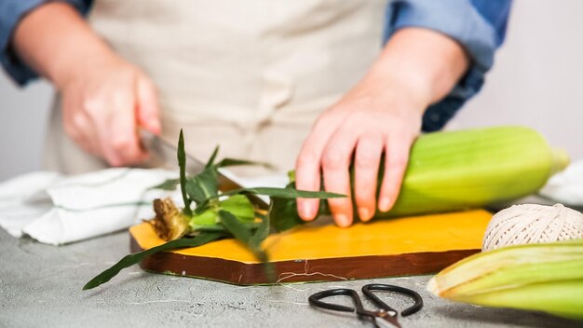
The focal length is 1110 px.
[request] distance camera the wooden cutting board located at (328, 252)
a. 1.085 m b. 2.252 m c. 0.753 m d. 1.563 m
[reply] c. 0.753 m
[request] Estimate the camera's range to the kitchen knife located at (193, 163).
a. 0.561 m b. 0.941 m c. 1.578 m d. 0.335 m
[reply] b. 0.941 m
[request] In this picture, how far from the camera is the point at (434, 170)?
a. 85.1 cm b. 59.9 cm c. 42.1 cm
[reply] a. 85.1 cm
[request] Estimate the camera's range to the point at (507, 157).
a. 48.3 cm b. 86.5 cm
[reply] b. 86.5 cm
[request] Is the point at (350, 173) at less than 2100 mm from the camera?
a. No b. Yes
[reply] b. Yes
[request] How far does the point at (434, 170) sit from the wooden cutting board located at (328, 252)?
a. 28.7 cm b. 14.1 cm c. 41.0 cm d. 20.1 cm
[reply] b. 14.1 cm
